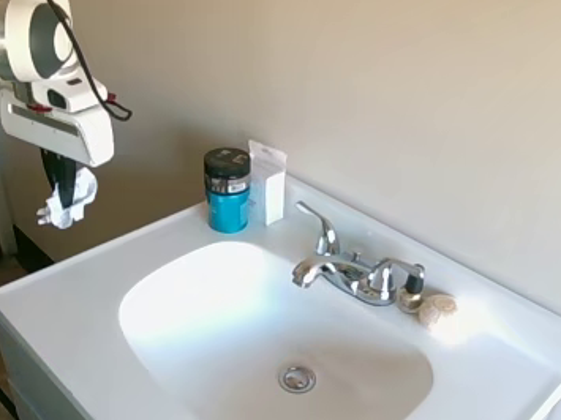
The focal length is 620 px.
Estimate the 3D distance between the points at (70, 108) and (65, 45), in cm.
8.0
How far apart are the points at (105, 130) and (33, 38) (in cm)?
16.8
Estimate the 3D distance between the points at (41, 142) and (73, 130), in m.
0.079
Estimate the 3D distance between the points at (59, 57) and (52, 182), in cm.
24.4
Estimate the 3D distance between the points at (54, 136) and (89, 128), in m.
0.077
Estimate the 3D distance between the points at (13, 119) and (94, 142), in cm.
16.3
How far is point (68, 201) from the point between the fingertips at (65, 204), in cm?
1.4
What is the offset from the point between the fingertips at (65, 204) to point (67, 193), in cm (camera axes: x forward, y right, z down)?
-2.2, 1.0, -1.5
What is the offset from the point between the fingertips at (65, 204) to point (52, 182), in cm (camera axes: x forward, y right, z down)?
-2.6, -1.0, -3.1
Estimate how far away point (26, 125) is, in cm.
88.8
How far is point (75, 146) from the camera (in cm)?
84.3
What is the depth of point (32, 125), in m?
0.879
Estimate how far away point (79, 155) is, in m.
0.846
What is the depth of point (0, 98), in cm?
89.5
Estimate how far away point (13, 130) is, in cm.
91.1
